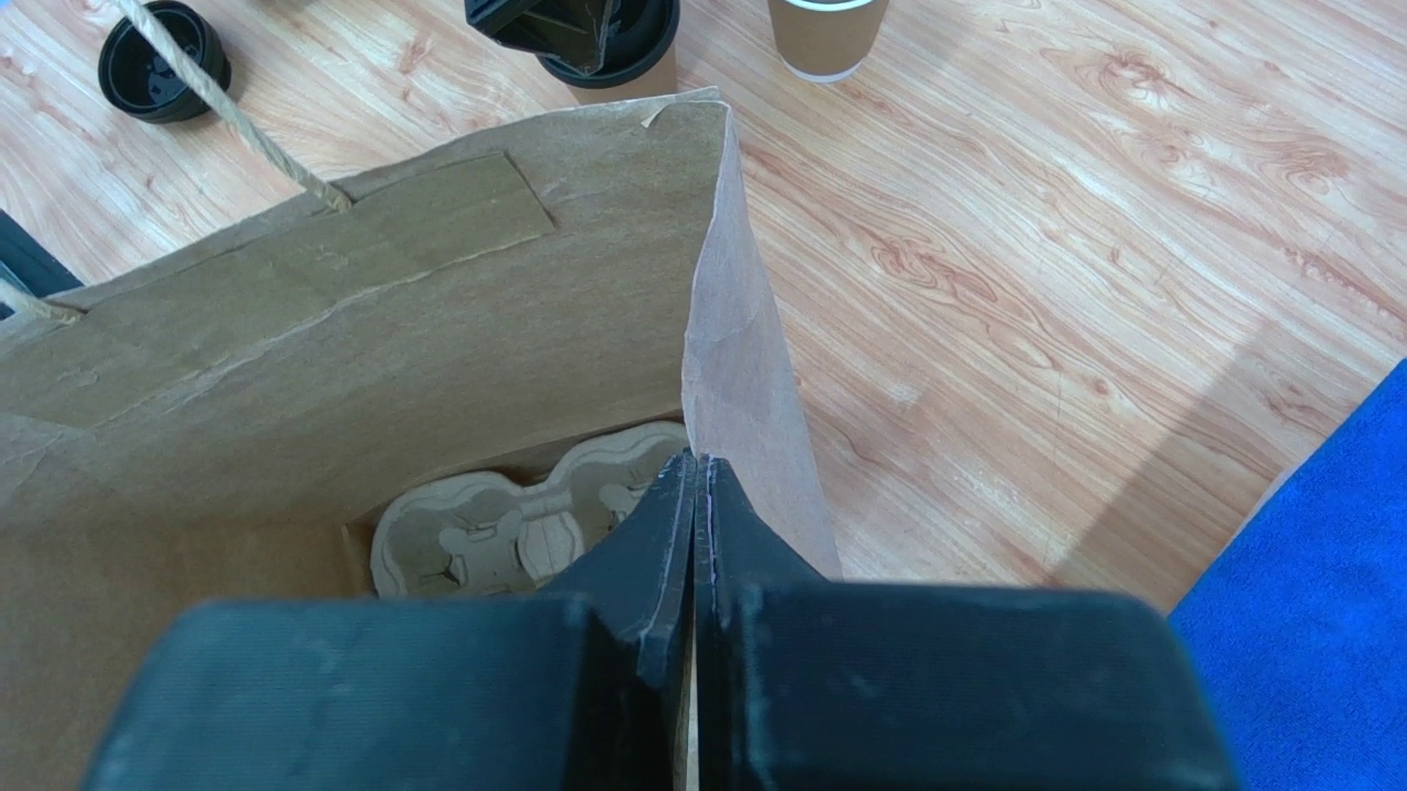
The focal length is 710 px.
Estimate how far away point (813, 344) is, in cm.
45.1
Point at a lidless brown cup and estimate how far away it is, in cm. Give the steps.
Position in the image: (832, 53)
Endpoints: (775, 41), (873, 41)
Apparent span = 873 - 775 = 98 px
Real span: about 6.0 cm
Depth = focal length * real span / apparent span = 710 * 6.0 / 98 = 43.5 cm
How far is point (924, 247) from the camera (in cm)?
45.2
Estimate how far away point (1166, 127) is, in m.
0.445
